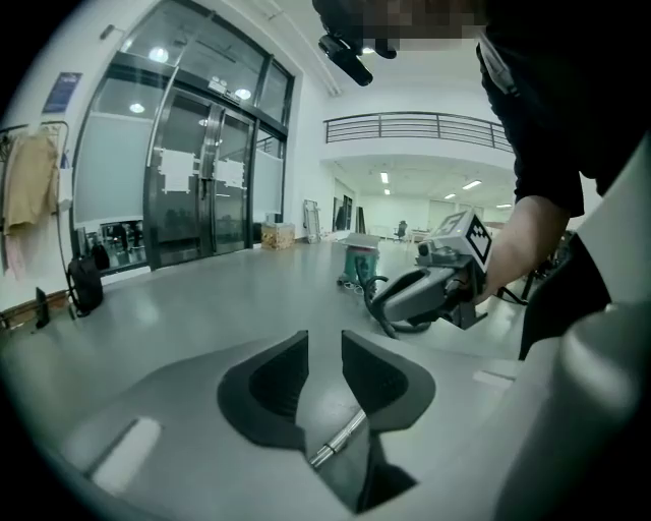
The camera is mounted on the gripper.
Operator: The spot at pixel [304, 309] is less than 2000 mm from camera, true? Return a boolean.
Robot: True
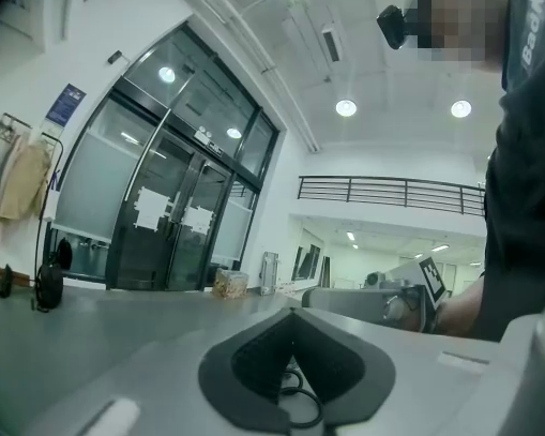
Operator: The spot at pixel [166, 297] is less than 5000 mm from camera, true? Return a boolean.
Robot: True
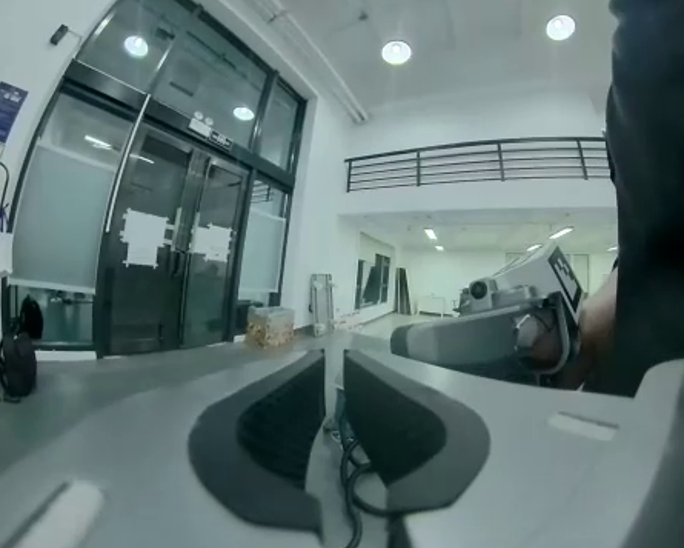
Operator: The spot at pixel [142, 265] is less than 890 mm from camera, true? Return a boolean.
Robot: False
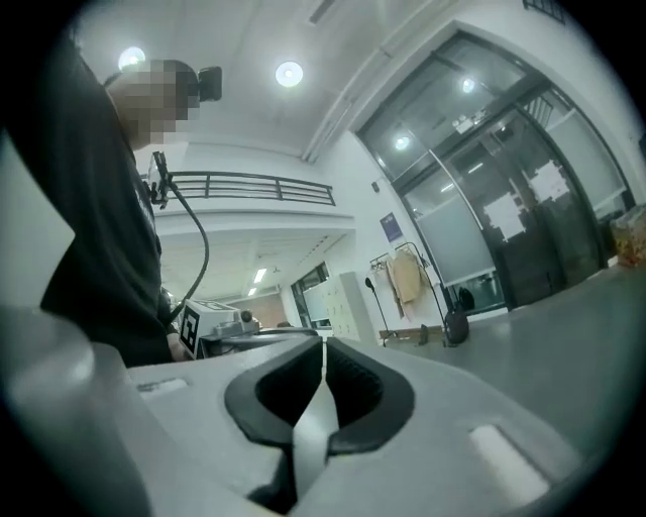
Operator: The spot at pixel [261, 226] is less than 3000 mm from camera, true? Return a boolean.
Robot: True
